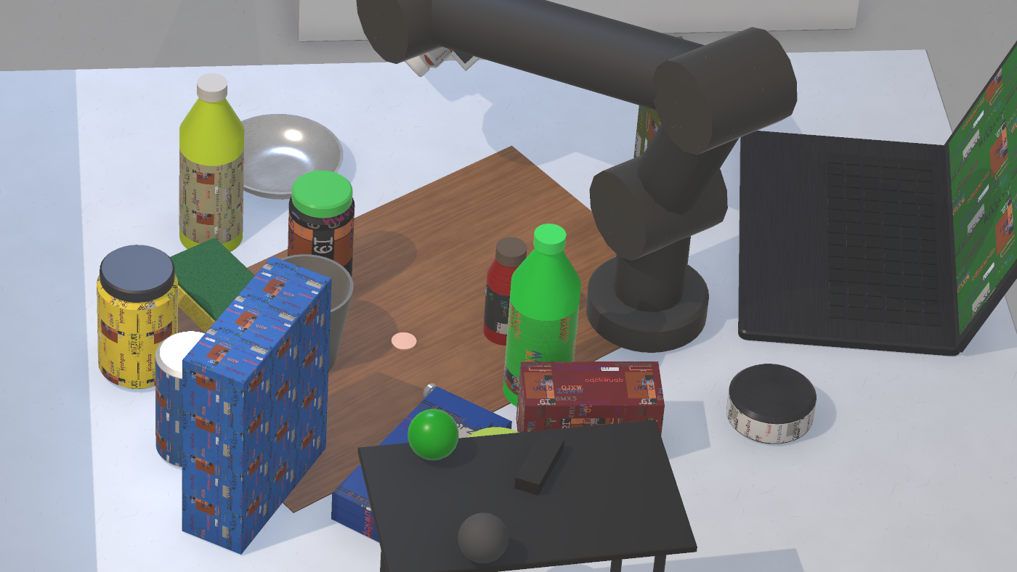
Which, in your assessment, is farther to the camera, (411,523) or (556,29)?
(556,29)

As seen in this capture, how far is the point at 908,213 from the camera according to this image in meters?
3.886

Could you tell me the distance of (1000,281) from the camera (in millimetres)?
3684

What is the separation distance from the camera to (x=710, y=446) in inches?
142.58

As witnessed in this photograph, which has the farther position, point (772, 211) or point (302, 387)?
point (772, 211)

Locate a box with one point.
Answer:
(255,403)

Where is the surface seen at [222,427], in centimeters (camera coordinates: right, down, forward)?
(-25.7, 12.8, 338.0)

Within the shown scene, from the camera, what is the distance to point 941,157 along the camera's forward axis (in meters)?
3.961

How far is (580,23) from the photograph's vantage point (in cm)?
355.3

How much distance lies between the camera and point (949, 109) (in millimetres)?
5348

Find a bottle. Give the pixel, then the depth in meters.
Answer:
(541, 308), 3.555 meters

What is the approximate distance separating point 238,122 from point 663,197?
440 mm

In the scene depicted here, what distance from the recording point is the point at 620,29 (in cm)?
353.7

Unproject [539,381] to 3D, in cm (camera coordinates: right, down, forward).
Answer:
(2.9, 9.1, 356.6)

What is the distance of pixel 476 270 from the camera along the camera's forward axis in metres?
3.797

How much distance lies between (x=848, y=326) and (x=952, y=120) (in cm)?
163.1

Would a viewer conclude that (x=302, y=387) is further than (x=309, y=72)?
No

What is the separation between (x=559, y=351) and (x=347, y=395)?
215mm

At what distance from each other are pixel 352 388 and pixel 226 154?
0.881 feet
